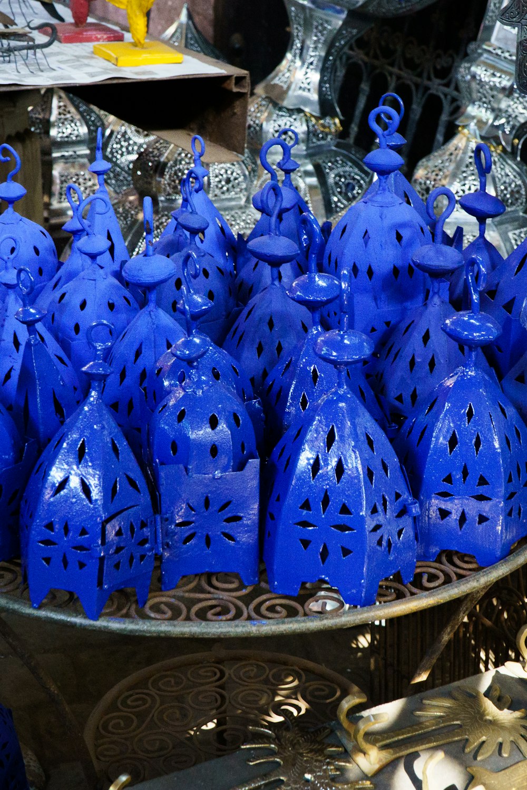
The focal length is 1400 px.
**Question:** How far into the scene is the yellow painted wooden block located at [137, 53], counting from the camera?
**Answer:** about 165.4 cm

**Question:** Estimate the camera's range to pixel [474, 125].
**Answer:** about 202.9 cm

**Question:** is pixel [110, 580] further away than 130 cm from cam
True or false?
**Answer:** false

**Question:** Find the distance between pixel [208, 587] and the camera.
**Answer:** about 97.5 cm

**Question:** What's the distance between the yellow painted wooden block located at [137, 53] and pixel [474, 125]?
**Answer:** about 58.9 cm

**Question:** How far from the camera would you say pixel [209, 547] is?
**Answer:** about 97.1 cm

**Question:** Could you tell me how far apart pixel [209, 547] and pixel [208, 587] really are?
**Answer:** about 2.9 cm

